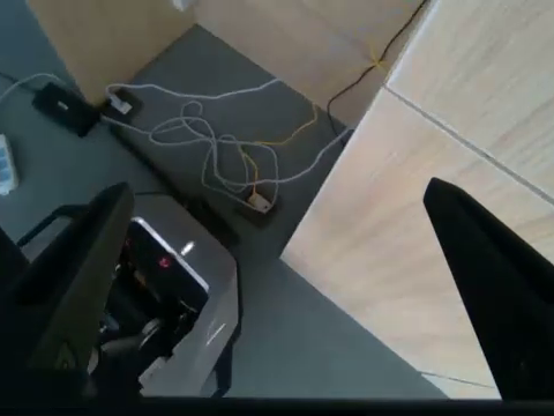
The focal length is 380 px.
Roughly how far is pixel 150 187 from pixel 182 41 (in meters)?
0.56

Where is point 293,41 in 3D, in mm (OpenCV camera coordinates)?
(48, -483, 1105)

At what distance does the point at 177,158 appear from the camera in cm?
121.2

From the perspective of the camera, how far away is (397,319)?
80.6 centimetres

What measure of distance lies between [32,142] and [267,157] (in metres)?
0.75

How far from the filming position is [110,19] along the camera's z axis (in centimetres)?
102.4

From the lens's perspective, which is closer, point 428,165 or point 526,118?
point 526,118

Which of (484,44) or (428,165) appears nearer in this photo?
(484,44)

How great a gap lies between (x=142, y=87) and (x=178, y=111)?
158 mm

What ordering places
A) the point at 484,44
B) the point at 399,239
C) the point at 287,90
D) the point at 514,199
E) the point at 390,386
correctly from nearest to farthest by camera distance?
the point at 484,44
the point at 514,199
the point at 399,239
the point at 390,386
the point at 287,90

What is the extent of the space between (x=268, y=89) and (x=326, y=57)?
266 millimetres

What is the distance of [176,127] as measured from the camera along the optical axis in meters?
1.24

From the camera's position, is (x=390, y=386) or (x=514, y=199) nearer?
(x=514, y=199)

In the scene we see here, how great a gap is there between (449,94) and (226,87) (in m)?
1.10

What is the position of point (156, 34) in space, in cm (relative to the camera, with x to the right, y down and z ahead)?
(-38.9, -56.0, 120.4)

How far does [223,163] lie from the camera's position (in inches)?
47.73

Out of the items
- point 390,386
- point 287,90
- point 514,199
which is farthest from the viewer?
point 287,90

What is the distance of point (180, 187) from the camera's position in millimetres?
1185

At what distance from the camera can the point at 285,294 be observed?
1.11m

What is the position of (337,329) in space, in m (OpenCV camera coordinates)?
(0.169, 0.343, 1.084)

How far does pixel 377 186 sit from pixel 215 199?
2.652 ft

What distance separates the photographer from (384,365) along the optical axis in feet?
3.47

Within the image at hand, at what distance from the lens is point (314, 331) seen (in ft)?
3.55
